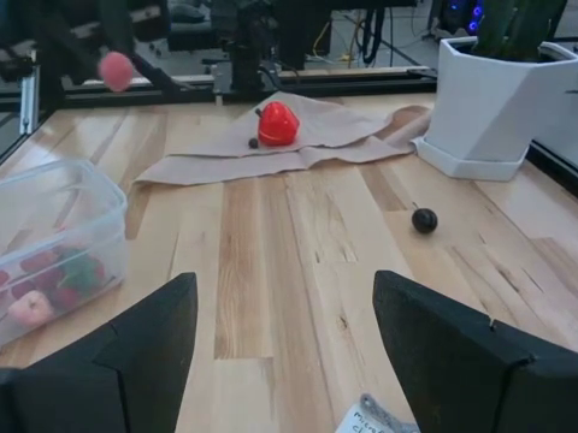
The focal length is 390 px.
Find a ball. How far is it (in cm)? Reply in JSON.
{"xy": [116, 66], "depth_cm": 34.8}
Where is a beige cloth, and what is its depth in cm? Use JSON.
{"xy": [346, 136], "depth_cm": 57.0}
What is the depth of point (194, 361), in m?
0.291
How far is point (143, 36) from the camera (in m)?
0.429
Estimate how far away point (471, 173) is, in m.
0.478
